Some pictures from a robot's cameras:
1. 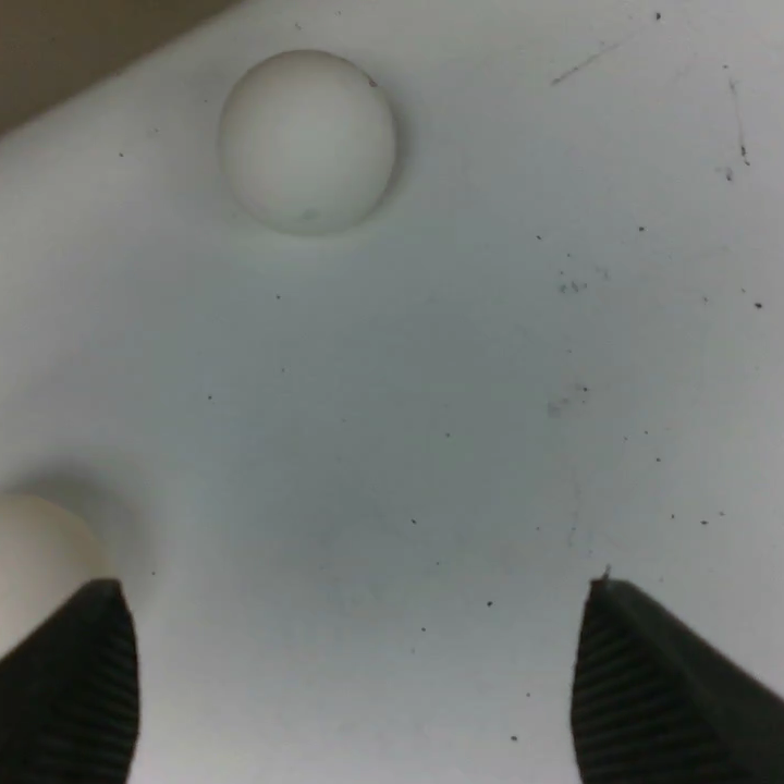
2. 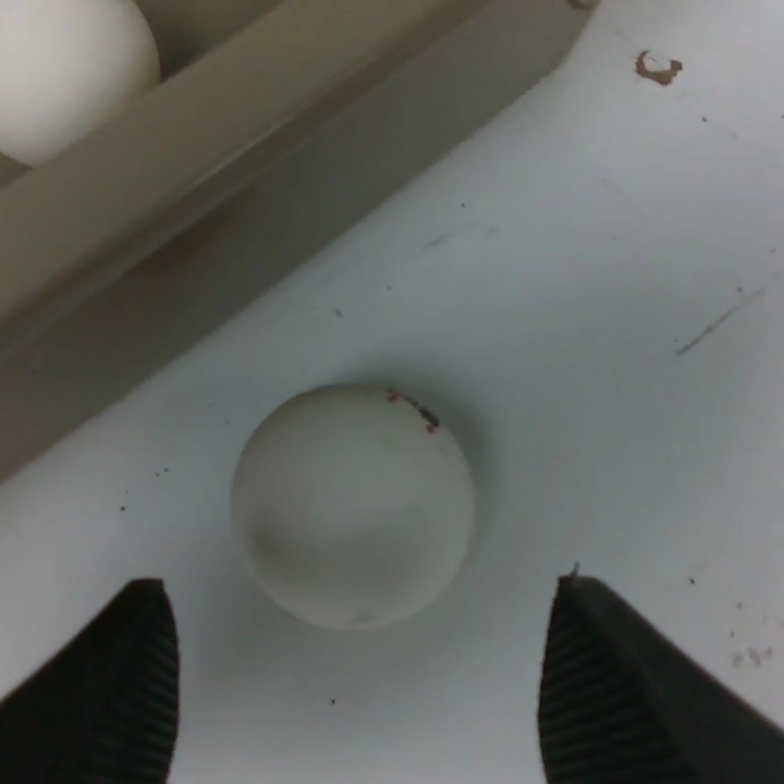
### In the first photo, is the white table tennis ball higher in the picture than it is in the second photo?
yes

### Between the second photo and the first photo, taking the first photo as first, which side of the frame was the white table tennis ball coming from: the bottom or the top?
the top

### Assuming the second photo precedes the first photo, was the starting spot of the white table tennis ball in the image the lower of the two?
yes

